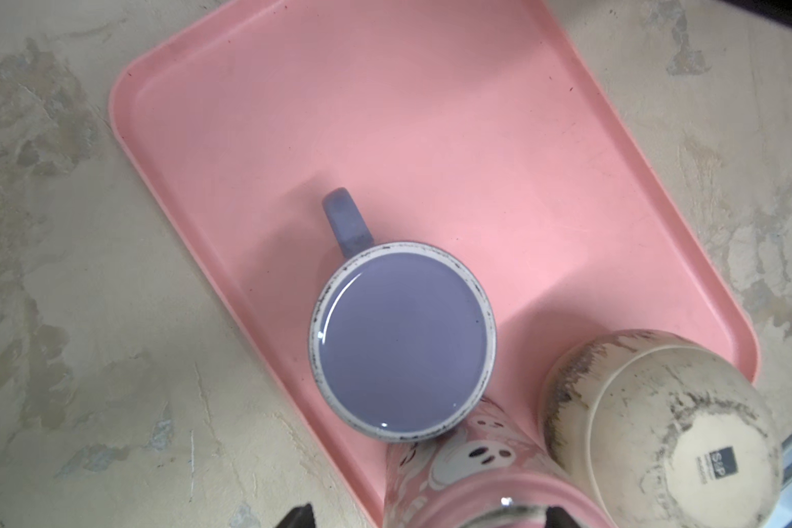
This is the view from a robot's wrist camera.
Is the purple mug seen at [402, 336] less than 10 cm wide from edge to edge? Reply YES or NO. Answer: YES
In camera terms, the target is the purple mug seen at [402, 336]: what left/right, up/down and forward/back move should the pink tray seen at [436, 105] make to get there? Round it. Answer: left by 2 cm / down by 13 cm / back by 9 cm
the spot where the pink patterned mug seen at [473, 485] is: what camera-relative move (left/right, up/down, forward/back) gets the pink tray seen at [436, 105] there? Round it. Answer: right by 1 cm / down by 17 cm / back by 12 cm
